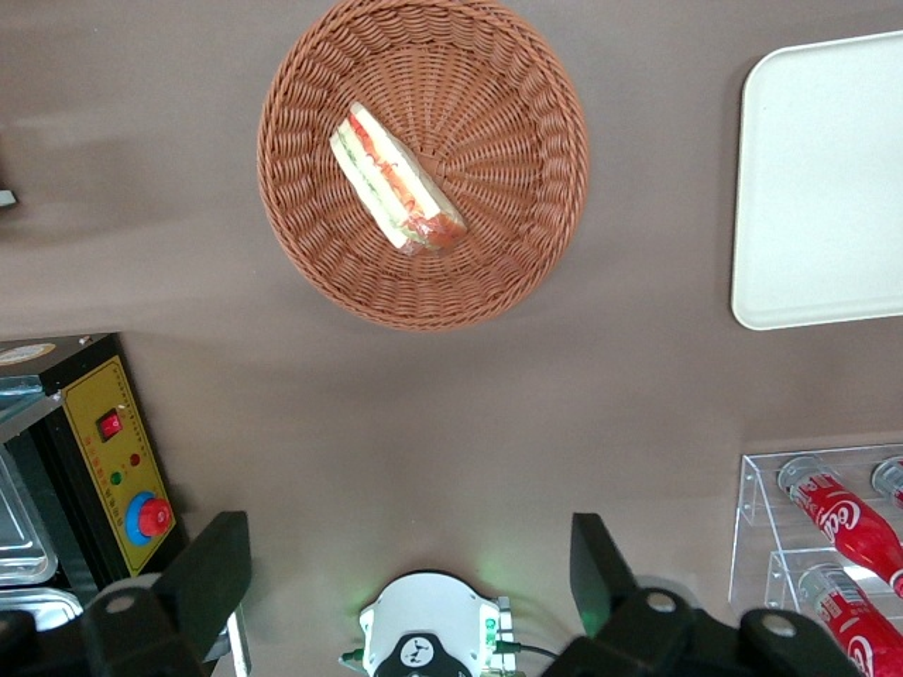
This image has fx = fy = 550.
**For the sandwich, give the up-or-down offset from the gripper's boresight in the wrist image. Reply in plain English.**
I'd say 13.7 cm up.

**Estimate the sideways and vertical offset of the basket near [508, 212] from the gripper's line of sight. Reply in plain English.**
Move 6.6 cm to the right and 11.9 cm up.

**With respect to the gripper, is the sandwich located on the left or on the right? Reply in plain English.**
I'm going with left.

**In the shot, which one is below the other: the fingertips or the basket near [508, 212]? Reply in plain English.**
In the shot, the fingertips are below the basket near [508, 212].

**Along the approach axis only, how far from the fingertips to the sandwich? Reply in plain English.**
Approx. 30.3 cm.

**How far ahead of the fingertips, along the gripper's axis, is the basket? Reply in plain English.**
It's 39.3 cm.

